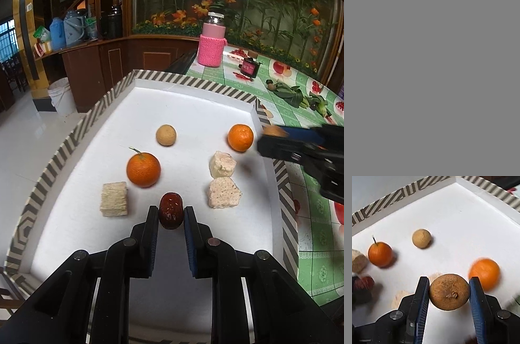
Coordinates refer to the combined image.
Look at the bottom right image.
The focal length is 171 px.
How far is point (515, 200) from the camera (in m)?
0.223
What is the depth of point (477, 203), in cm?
27.1
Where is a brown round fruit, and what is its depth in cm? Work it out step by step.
Pixel: (449, 292)
Endpoints: (449, 273), (449, 310)
Apparent size = 310 - 273 = 37 px
Physical size ≈ 2.5 cm
Depth = focal length × physical size / apparent size = 171 × 2.5 / 37 = 11.6 cm
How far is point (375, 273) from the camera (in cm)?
20.3
